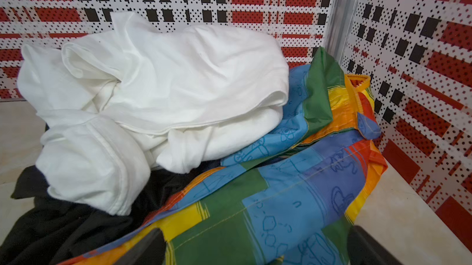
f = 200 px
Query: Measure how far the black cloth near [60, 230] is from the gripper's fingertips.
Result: 140 millimeters
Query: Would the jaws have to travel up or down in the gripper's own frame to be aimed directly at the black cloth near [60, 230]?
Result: down
